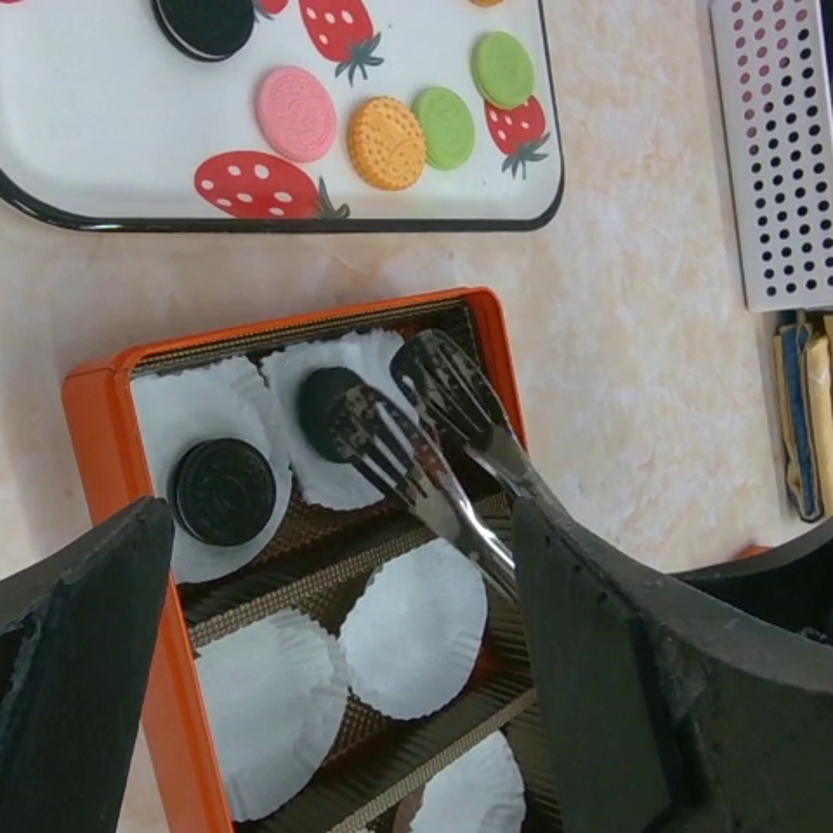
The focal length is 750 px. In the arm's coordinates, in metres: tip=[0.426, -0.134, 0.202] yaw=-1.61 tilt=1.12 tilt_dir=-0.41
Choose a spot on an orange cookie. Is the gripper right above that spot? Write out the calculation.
Orange cookie: pixel (384, 134)
Where the gripper would land: (63, 512)
Gap right in the image ~ 0.148 m
Gap up in the image ~ 0.196 m
Image right, in the arm's axes = (cos(yaw), sin(yaw)) = (cos(-1.61), sin(-1.61)) = (-0.039, -0.999)
Image up, in the arm's axes = (-sin(yaw), cos(yaw)) = (0.999, -0.039)
Move = gap right * image right + gap up * image up = 0.148 * (-0.039, -0.999) + 0.196 * (0.999, -0.039) = (0.190, -0.155) m
Target = tip + move = (0.426, -0.134) + (0.190, -0.155) = (0.616, -0.289) m
Distance to move = sqrt(0.190**2 + (-0.155)**2) = 0.245 m
Lined up (within 0.02 m)? 0.245 >= 0.02, so no
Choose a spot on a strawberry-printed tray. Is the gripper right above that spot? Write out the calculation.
Strawberry-printed tray: pixel (103, 122)
Where the gripper would land: (63, 512)
Gap right in the image ~ 0.005 m
Gap up in the image ~ 0.160 m
Image right, in the arm's axes = (cos(yaw), sin(yaw)) = (cos(-1.61), sin(-1.61)) = (-0.039, -0.999)
Image up, in the arm's axes = (-sin(yaw), cos(yaw)) = (0.999, -0.039)
Move = gap right * image right + gap up * image up = 0.005 * (-0.039, -0.999) + 0.160 * (0.999, -0.039) = (0.160, -0.011) m
Target = tip + move = (0.426, -0.134) + (0.160, -0.011) = (0.586, -0.145) m
Distance to move = sqrt(0.160**2 + (-0.011)**2) = 0.160 m
Lined up (within 0.02 m)? 0.160 >= 0.02, so no
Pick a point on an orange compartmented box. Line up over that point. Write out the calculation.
Orange compartmented box: pixel (308, 573)
Where the gripper would land: (63, 512)
Gap right in the image ~ 0.093 m
Gap up in the image ~ -0.025 m
Image right, in the arm's axes = (cos(yaw), sin(yaw)) = (cos(-1.61), sin(-1.61)) = (-0.039, -0.999)
Image up, in the arm's axes = (-sin(yaw), cos(yaw)) = (0.999, -0.039)
Move = gap right * image right + gap up * image up = 0.093 * (-0.039, -0.999) + (-0.025) * (0.999, -0.039) = (-0.029, -0.092) m
Target = tip + move = (0.426, -0.134) + (-0.029, -0.092) = (0.397, -0.226) m
Distance to move = sqrt((-0.029)**2 + (-0.092)**2) = 0.096 m
Lined up before moving (within 0.02 m)? 0.096 >= 0.02, so no
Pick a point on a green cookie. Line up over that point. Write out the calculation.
Green cookie: pixel (441, 111)
Where the gripper would land: (63, 512)
Gap right in the image ~ 0.192 m
Gap up in the image ~ 0.225 m
Image right, in the arm's axes = (cos(yaw), sin(yaw)) = (cos(-1.61), sin(-1.61)) = (-0.039, -0.999)
Image up, in the arm's axes = (-sin(yaw), cos(yaw)) = (0.999, -0.039)
Move = gap right * image right + gap up * image up = 0.192 * (-0.039, -0.999) + 0.225 * (0.999, -0.039) = (0.217, -0.201) m
Target = tip + move = (0.426, -0.134) + (0.217, -0.201) = (0.643, -0.335) m
Distance to move = sqrt(0.217**2 + (-0.201)**2) = 0.296 m
Lined up before moving (within 0.02 m)? 0.296 >= 0.02, so no
